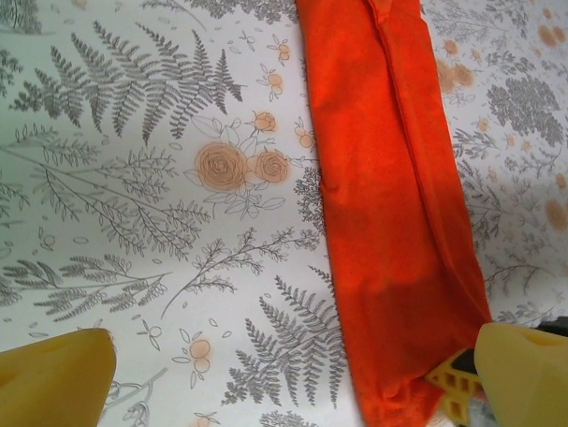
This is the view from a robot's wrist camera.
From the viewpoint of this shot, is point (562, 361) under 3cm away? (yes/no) no
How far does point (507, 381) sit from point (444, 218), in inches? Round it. My estimate is 11in.
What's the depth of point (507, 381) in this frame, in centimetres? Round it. 8cm.
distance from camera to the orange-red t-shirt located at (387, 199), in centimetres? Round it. The orange-red t-shirt located at (387, 199) sits about 32cm away.
